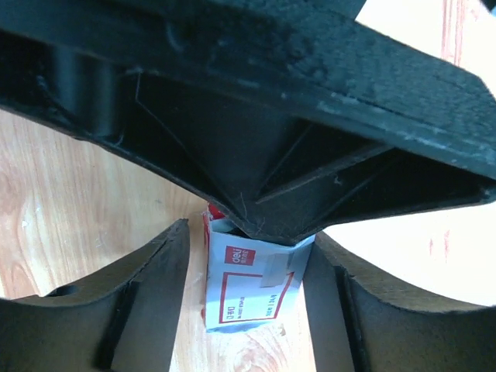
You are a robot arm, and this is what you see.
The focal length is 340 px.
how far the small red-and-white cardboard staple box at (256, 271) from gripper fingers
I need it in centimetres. Measured at the fingertips, my distance to the small red-and-white cardboard staple box at (256, 271) is 3.2 centimetres.
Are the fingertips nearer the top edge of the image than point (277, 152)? No.
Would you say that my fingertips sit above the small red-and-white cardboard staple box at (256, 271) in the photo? Yes.
